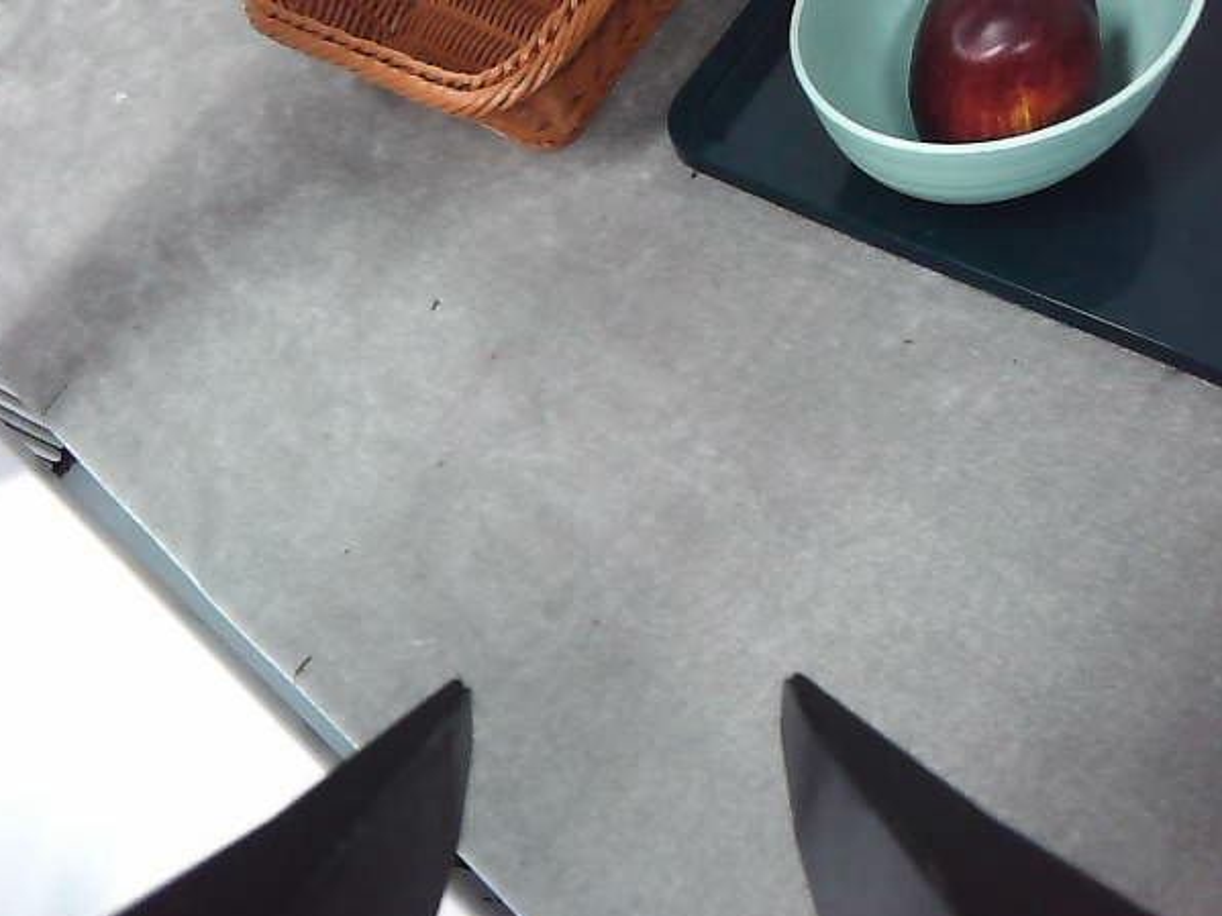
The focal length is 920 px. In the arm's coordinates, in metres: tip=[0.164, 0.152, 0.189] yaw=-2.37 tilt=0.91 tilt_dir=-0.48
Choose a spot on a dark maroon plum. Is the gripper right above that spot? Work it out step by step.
Dark maroon plum: pixel (1006, 66)
Where the gripper would land: (842, 843)
Gap right in the image ≈ 0.082 m
Gap up in the image ≈ 0.212 m
Image right, in the arm's axes = (cos(yaw), sin(yaw)) = (cos(-2.37), sin(-2.37)) = (-0.717, -0.697)
Image up, in the arm's axes = (-sin(yaw), cos(yaw)) = (0.697, -0.717)
Move = gap right × image right + gap up × image up = 0.082 × (-0.717, -0.697) + 0.212 × (0.697, -0.717) = (0.089, -0.209) m
Goal = tip + move = (0.164, 0.152) + (0.089, -0.209) = (0.253, -0.057) m
Distance to move = √(0.089² + (-0.209)²) = 0.227 m
Lined up (within 0.02 m)? 0.227 ≥ 0.02, so no
